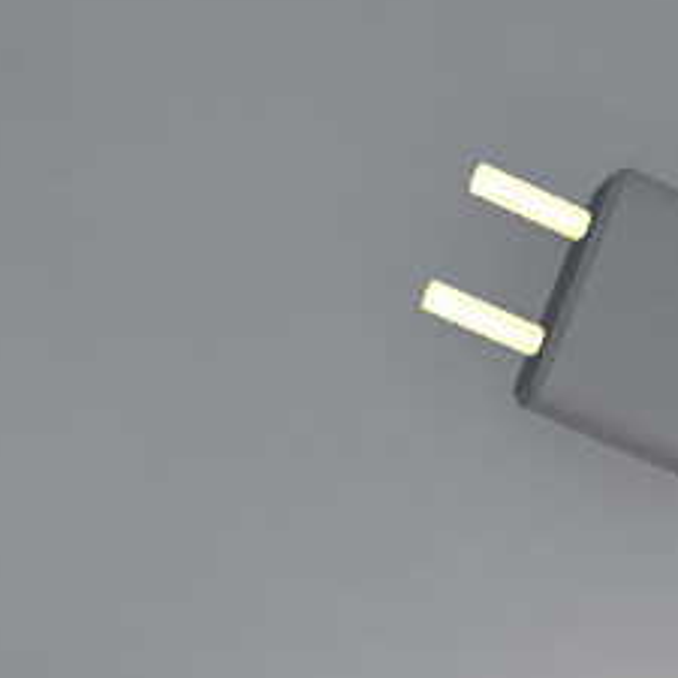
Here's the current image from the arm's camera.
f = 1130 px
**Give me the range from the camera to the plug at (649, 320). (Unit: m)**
0.161

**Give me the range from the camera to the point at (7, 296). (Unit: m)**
0.174

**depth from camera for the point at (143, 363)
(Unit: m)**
0.174

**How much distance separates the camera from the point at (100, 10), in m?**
0.183

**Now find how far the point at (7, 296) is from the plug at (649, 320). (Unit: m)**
0.094

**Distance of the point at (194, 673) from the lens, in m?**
0.166

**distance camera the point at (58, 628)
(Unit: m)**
0.166

